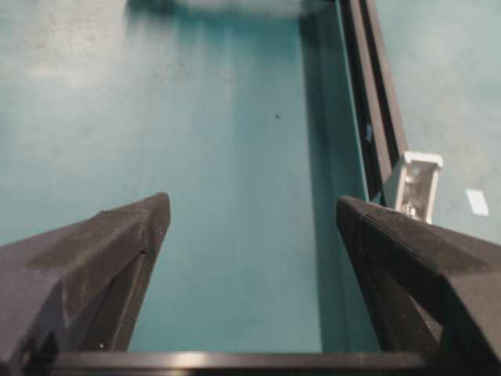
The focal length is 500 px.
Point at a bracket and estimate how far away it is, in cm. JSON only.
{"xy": [415, 184], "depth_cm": 24.6}
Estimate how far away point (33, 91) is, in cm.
30.7
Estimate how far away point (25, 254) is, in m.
0.10
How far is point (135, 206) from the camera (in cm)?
14.2
